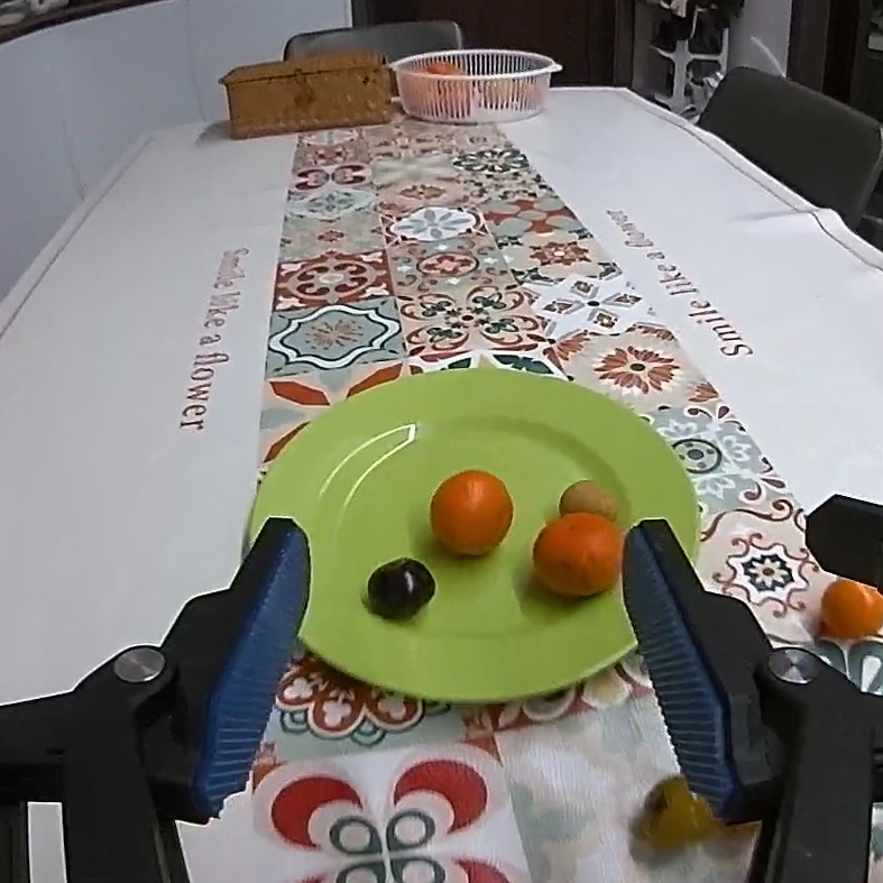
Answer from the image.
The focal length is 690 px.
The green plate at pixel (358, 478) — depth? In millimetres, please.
362mm
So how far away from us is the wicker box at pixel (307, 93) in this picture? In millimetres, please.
964mm
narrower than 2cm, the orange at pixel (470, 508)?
no
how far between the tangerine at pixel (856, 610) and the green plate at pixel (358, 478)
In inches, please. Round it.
10in
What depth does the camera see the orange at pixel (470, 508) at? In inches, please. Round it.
12in
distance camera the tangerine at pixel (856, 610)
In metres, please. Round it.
0.26m
